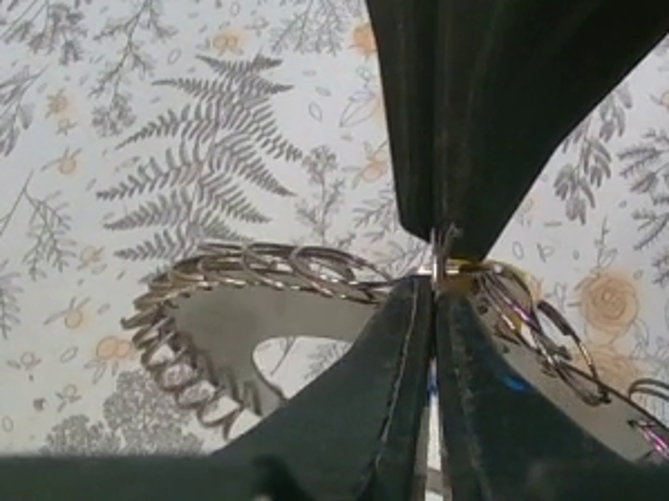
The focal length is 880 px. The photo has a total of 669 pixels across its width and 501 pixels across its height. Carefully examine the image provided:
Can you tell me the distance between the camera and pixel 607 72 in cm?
14.1

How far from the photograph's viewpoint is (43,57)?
1.679ft

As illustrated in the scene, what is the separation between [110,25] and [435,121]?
0.41 meters

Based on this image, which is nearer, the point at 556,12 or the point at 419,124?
the point at 556,12

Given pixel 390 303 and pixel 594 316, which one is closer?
pixel 390 303

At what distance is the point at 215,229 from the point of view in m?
0.44

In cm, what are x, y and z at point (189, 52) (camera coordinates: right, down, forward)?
(-8.0, -11.1, 49.7)

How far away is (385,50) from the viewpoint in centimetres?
15.0

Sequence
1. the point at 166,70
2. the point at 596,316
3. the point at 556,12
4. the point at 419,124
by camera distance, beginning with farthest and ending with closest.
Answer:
the point at 166,70 > the point at 596,316 > the point at 419,124 > the point at 556,12

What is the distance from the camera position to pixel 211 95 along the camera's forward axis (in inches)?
18.93

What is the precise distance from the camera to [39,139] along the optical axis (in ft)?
1.59

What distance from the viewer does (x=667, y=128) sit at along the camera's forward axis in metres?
0.43

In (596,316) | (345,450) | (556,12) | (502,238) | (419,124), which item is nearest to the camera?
(345,450)

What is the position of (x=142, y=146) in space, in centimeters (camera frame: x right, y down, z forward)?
(-10.0, -5.5, 47.3)

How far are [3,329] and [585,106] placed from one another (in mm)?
358

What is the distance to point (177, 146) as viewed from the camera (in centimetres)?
46.9

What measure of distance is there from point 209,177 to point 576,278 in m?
0.19

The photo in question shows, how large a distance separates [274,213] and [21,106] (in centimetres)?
16.3

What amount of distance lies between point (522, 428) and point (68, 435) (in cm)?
35.5

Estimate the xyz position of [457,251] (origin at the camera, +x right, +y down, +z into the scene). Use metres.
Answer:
(0.023, 0.000, 0.159)

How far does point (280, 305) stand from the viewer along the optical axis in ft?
0.60

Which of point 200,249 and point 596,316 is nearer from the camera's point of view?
point 596,316

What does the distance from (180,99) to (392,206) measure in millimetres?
137
